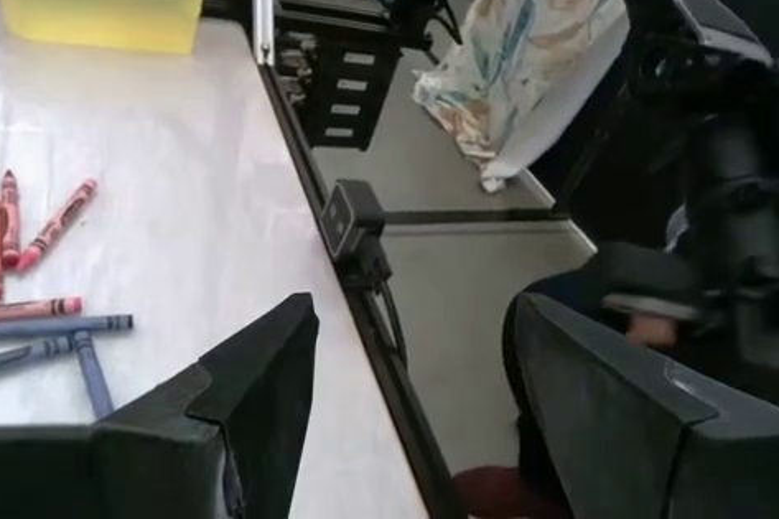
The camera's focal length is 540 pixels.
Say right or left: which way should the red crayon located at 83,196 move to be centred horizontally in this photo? right
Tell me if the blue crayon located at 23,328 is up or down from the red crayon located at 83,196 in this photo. down
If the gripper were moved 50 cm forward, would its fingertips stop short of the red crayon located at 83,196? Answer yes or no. no
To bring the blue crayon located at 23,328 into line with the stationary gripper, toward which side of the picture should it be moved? right
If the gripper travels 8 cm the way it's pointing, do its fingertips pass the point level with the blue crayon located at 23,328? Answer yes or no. no
